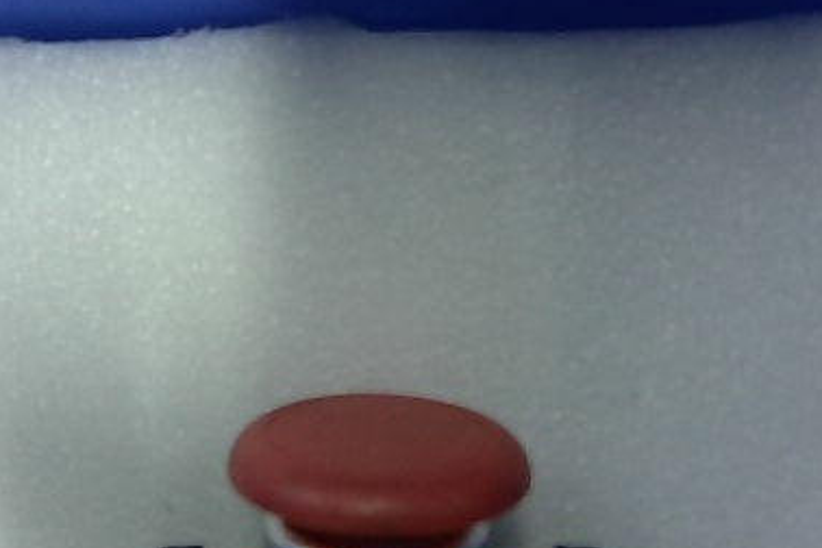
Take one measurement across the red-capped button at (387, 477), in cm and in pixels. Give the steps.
Actual size ≈ 4.2 cm
Endpoints: (229, 477), (529, 477)
Size in the image = 529 - 229 = 300 px
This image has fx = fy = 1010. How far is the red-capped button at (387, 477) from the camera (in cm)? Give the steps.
Depth = focal length × actual size / size in the image = 1010 × 4.2 / 300 = 14.1 cm
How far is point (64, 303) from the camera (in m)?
0.169
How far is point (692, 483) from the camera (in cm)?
16.8
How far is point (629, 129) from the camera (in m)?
0.163
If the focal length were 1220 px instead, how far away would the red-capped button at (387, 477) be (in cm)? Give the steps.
Depth = focal length × actual size / size in the image = 1220 × 4.2 / 300 = 17.1 cm
